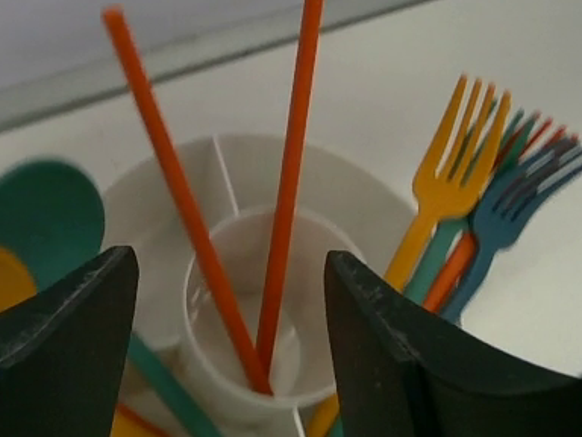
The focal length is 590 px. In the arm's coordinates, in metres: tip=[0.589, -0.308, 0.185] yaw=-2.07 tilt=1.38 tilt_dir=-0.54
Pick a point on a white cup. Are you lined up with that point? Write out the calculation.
White cup: pixel (356, 193)
Where the gripper would land if lowered straight down: (205, 314)
Gap right in the picture ≈ 0.061 m
Gap up in the picture ≈ 0.059 m
Picture right, in the arm's axes = (cos(yaw), sin(yaw)) = (cos(-2.07), sin(-2.07)) = (-0.479, -0.878)
Picture up, in the arm's axes = (-sin(yaw), cos(yaw)) = (0.878, -0.479)
Move = gap right · picture right + gap up · picture up = 0.061 · (-0.479, -0.878) + 0.059 · (0.878, -0.479) = (0.023, -0.082) m
Target = tip + move = (0.589, -0.308) + (0.023, -0.082) = (0.612, -0.390) m
Length of the move = √(0.023² + (-0.082)²) = 0.085 m
Lined up (within 0.02 m)? 0.085 ≥ 0.02, so no
